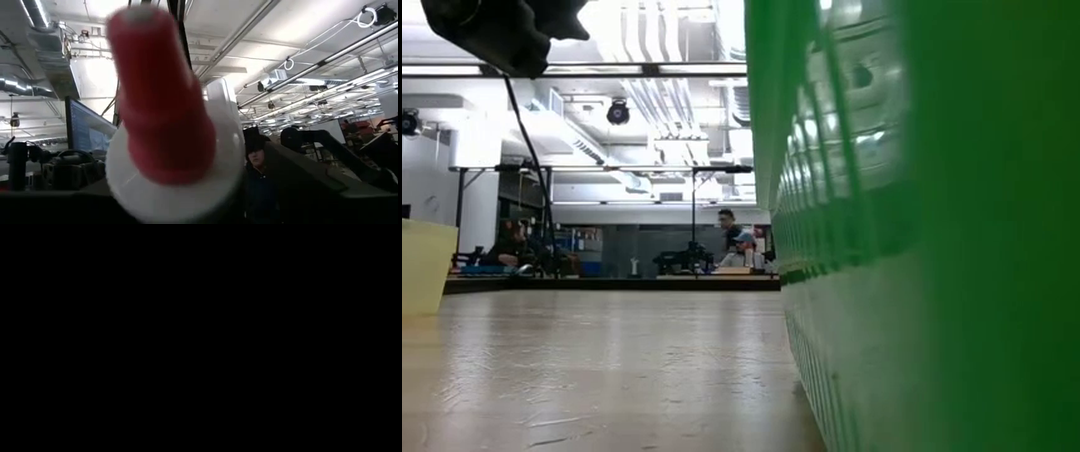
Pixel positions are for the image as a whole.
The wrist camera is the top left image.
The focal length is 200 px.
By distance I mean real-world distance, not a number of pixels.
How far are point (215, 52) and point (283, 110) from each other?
266.5 cm

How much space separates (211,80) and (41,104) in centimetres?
323.6

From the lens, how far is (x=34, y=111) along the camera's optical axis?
3.880 metres

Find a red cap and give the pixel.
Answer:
[162,93]

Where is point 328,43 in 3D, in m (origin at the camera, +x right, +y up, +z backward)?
(2.270, 1.243, -3.541)

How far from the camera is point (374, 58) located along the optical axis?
4.136m

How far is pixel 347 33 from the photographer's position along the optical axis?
333.5 centimetres

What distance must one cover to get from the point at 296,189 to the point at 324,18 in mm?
3643

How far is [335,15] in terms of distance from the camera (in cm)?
287.2

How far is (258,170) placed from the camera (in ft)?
4.535

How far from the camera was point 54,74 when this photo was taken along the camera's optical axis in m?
2.727

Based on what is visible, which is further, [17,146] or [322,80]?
[322,80]

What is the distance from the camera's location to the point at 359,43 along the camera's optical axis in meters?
3.208

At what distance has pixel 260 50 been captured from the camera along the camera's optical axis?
3.468 metres

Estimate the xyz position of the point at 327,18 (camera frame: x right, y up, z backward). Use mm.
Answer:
(1855, 1400, -2920)

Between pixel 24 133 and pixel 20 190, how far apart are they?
4581mm

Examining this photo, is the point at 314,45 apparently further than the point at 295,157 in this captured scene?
Yes

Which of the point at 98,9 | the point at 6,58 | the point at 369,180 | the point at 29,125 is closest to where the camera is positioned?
the point at 369,180
